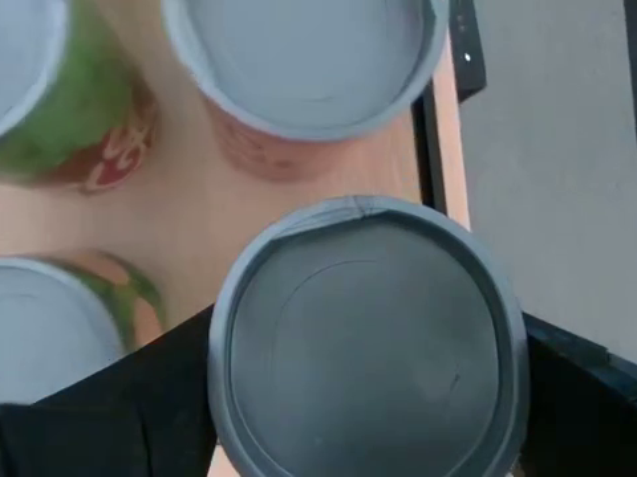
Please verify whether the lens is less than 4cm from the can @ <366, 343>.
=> no
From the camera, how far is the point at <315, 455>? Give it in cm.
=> around 8.7cm
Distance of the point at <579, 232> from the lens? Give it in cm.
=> around 118.1cm
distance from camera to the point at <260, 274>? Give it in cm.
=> around 9.0cm
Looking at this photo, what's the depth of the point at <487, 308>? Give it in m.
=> around 0.089m
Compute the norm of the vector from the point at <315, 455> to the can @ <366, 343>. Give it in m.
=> around 0.025m
